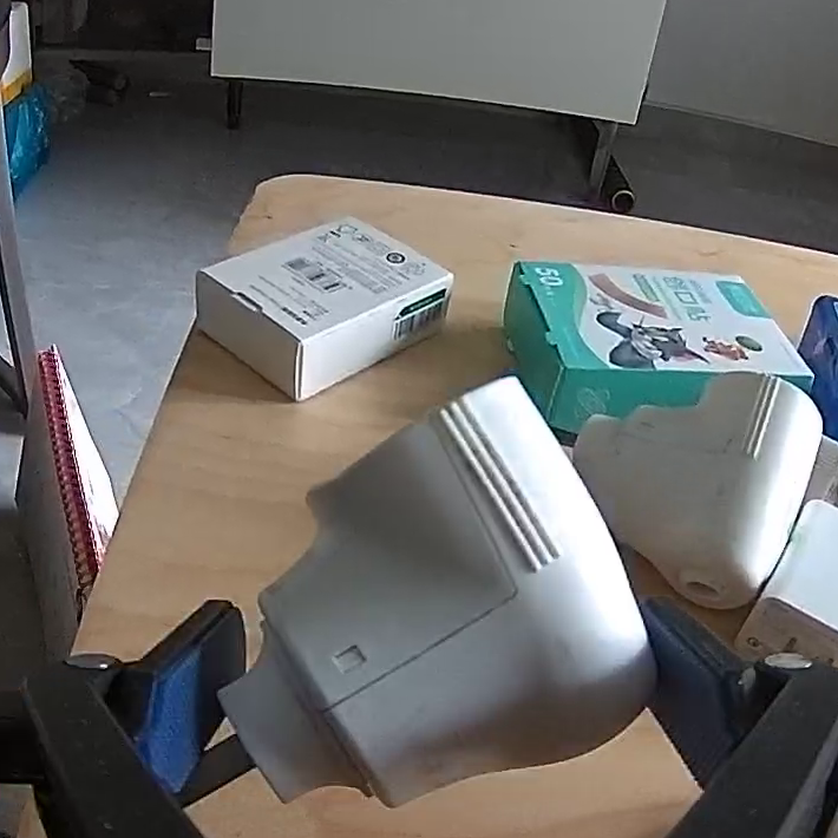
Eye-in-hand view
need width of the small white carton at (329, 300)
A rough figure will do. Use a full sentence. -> The estimated width of the small white carton at (329, 300) is 0.08 m.
